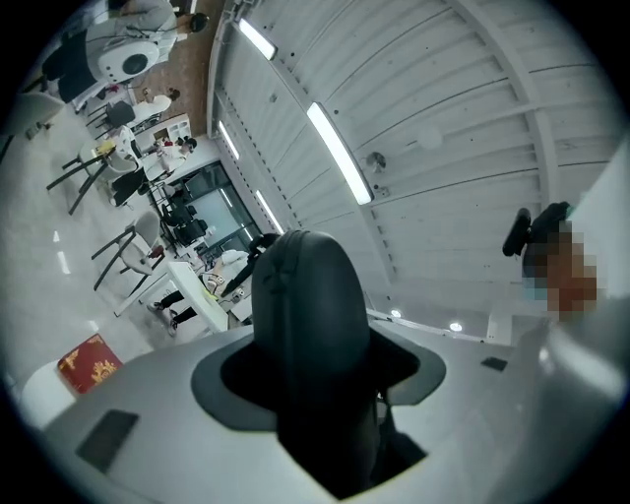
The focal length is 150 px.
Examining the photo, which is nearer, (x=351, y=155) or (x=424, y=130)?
(x=424, y=130)

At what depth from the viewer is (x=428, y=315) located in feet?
7.098

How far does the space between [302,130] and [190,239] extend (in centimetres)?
368.1

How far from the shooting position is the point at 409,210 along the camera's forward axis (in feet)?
5.044

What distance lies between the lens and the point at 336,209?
2.384 meters

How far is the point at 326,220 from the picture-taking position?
2745 millimetres

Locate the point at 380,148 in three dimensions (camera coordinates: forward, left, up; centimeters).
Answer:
(135.0, -66.5, 109.7)

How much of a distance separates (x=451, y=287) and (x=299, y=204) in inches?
118.78

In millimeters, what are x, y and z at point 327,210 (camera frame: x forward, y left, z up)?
(2545, -153, 698)

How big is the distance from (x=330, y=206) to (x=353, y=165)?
1126 millimetres

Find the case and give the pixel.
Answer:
(309, 324)

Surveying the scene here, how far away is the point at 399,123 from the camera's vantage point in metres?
1.062

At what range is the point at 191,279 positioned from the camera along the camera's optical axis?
1.232 metres

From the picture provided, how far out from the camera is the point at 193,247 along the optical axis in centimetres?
342.1

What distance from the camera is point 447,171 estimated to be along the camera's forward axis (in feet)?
3.375

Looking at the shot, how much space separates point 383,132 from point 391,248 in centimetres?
150.0

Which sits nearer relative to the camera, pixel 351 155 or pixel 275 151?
pixel 351 155

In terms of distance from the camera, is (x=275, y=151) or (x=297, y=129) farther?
(x=275, y=151)
